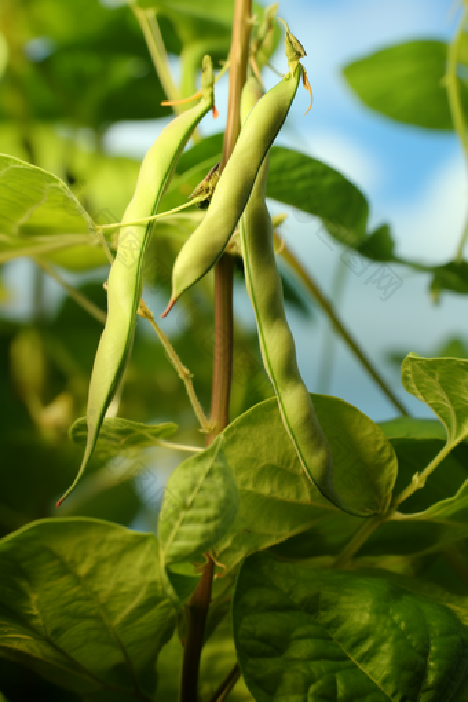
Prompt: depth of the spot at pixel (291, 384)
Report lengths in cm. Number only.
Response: 22.3

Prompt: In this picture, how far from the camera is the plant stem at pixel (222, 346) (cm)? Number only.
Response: 24.7

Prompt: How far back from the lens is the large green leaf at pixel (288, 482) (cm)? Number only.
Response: 24.2

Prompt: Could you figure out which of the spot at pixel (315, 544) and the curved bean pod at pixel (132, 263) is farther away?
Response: spot at pixel (315, 544)

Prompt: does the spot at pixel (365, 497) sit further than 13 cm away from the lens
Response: yes

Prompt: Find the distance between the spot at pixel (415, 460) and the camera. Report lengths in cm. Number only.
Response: 27.4

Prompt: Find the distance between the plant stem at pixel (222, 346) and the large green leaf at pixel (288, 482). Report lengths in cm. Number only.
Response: 4.3

